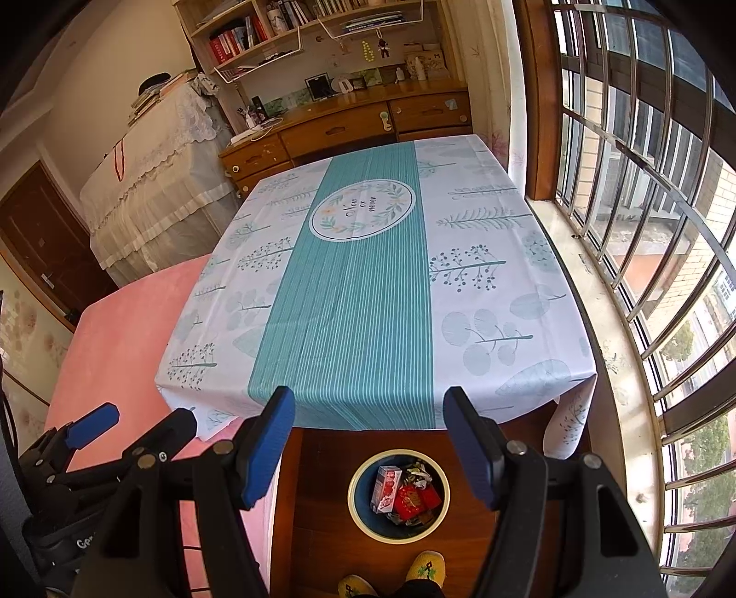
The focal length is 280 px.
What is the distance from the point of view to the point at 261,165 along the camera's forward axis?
3.719ft

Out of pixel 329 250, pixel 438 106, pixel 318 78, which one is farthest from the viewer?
pixel 318 78

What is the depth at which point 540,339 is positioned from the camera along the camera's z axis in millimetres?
269

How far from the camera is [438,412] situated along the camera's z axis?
311mm

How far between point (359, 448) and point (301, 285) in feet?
2.21

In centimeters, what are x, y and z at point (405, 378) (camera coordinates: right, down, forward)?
(3.9, 6.4, 28.9)

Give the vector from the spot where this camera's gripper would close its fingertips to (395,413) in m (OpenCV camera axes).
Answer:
(0.031, 0.079, 0.194)

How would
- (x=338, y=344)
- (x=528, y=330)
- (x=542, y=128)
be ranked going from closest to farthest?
1. (x=528, y=330)
2. (x=338, y=344)
3. (x=542, y=128)

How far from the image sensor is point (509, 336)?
28.3 cm

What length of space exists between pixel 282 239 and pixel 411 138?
87.3 cm

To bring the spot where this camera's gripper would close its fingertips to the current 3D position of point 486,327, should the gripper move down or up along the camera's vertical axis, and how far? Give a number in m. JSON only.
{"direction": "up", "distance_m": 0.025}

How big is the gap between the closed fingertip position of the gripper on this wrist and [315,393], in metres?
0.20

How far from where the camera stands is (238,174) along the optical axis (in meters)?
1.16

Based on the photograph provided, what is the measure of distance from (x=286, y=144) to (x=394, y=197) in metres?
0.89

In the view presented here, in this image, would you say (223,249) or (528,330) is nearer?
(528,330)

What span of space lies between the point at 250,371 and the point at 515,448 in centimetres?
34.4

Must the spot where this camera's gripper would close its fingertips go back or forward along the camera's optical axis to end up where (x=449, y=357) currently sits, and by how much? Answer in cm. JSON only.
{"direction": "forward", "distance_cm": 16.1}

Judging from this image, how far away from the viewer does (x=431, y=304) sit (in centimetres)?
33.5

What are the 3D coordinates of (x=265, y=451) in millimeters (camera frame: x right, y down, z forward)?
(-36, 47, 85)

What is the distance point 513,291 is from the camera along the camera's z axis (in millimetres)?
313

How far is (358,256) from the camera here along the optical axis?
16.50 inches

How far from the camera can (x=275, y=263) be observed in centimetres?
46.7

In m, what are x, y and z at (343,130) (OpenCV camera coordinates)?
(-0.105, -0.792, 1.005)

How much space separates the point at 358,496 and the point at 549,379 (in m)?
0.57

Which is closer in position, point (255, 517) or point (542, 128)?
point (255, 517)

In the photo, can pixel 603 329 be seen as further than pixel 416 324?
Yes

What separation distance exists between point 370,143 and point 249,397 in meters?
1.13
